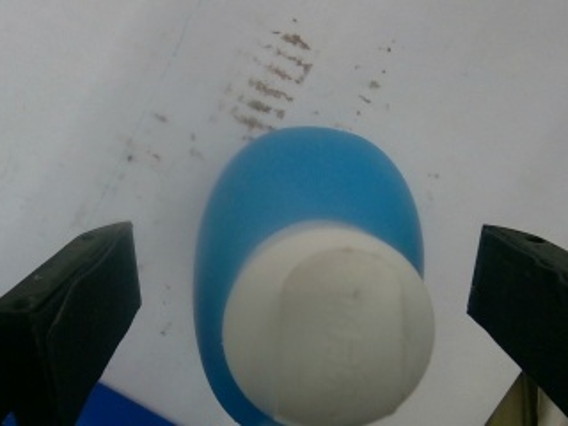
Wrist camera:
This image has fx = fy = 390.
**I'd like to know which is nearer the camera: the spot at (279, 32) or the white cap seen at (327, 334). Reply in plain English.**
Looks like the white cap seen at (327, 334).

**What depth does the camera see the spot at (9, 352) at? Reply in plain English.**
The camera is 5.8 cm from the spot at (9, 352).

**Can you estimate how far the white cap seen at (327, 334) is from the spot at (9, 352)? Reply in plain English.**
That's roughly 5.0 cm.

